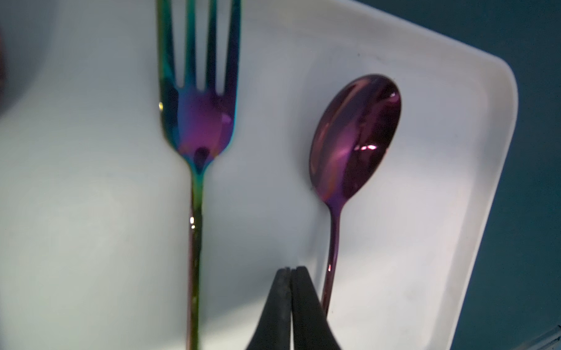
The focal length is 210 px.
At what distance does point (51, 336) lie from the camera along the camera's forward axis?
78 mm

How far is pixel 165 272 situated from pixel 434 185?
160 millimetres

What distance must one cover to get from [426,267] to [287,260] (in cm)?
11.5

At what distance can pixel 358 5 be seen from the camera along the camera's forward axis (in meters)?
0.089

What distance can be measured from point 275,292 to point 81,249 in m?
0.069

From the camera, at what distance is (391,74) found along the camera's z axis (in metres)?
0.104

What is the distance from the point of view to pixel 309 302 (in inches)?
2.89

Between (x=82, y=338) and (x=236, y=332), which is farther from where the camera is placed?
(x=236, y=332)

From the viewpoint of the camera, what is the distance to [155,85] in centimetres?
7.2

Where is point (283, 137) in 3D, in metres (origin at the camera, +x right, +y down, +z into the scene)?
(0.002, -0.016, 0.092)

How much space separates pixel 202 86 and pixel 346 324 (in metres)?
0.151

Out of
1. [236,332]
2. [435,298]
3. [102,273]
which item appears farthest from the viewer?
[435,298]

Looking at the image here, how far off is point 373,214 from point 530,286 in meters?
0.290

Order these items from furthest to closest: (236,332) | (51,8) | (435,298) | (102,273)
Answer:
1. (435,298)
2. (236,332)
3. (102,273)
4. (51,8)

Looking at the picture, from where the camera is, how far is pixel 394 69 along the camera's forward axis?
104mm

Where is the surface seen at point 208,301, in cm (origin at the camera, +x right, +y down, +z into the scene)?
(-3.2, 5.3, 9.8)

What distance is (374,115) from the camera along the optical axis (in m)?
0.082

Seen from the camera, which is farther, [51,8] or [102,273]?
[102,273]

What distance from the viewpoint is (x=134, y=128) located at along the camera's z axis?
72 millimetres

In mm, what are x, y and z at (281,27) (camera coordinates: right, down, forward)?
(1, -54, 80)

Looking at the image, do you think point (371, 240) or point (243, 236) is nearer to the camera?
point (243, 236)

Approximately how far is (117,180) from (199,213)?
30 mm

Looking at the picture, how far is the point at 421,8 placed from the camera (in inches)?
4.11
